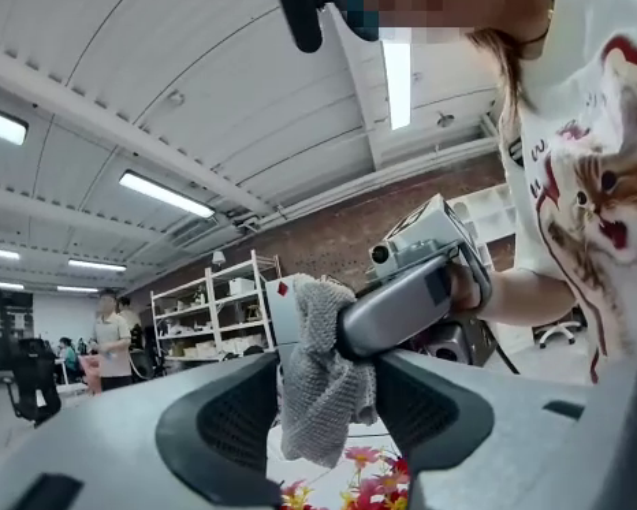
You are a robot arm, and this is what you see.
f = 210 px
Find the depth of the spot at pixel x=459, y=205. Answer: around 2.38 m
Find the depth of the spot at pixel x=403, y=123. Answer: around 1.80 m
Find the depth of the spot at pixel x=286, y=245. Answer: around 3.54 m
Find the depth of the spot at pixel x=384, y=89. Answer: around 1.72 m
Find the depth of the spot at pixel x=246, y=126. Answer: around 1.90 m
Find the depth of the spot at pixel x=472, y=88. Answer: around 1.68 m
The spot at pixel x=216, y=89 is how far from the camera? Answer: around 1.40 m
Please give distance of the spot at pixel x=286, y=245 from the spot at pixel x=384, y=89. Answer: around 2.68 m
